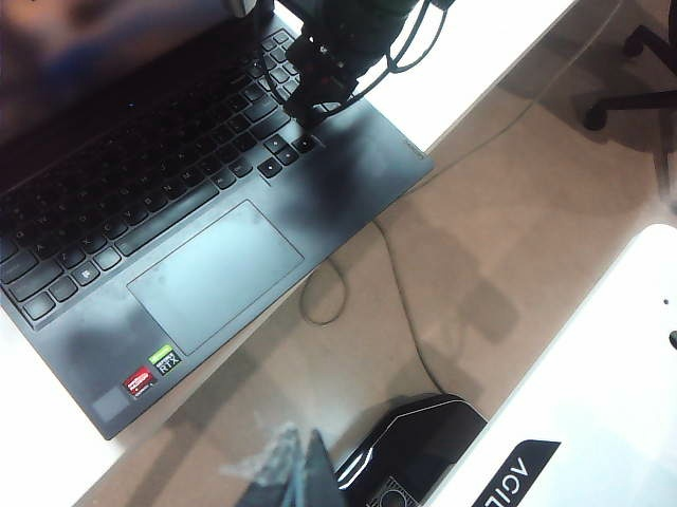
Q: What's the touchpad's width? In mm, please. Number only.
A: 75
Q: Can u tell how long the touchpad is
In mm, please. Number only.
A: 119
